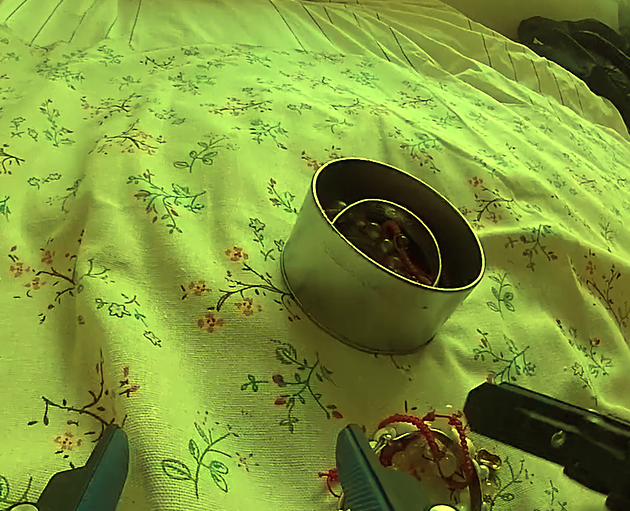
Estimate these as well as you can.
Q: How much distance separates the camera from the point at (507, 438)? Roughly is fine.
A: 124 mm
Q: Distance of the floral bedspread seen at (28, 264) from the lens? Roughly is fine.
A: 192 mm
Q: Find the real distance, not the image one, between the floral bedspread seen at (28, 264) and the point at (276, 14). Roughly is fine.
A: 629 mm
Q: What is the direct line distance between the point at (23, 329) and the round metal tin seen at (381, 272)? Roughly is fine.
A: 165 mm
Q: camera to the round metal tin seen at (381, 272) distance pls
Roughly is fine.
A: 172 mm
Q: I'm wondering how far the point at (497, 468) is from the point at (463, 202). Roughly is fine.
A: 204 mm
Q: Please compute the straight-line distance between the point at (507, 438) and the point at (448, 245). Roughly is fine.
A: 130 mm
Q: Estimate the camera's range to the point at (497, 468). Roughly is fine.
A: 160 mm
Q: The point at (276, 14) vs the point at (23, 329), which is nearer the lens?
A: the point at (23, 329)
